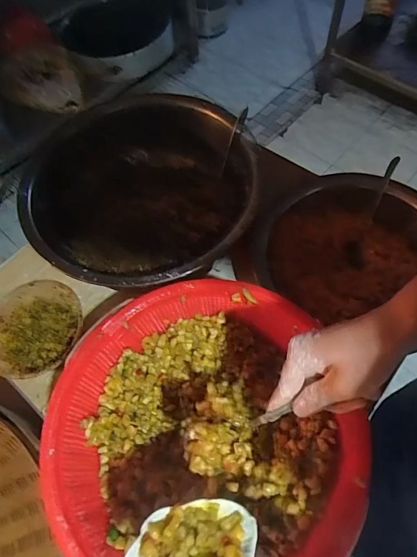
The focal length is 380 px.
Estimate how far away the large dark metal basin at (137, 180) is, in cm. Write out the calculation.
Opposite edges: (16, 193), (258, 193)
True span ~ 37.8 cm
Apparent span = 258 - 16 = 242 px
Distance = focal length * true span / apparent span = 380 * 37.8 / 242 = 59.4 cm
